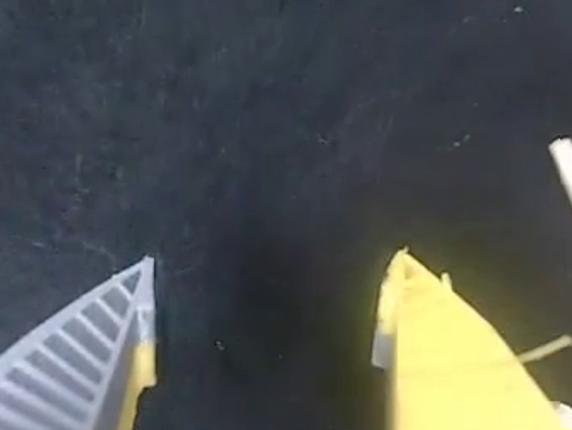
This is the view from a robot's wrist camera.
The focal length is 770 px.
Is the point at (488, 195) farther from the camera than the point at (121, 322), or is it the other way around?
the point at (488, 195)
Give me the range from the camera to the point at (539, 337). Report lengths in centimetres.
16.3 cm
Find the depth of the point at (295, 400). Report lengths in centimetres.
15.9 cm
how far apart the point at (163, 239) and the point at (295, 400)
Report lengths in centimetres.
4.3 cm
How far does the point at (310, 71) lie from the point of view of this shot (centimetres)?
14.7 cm
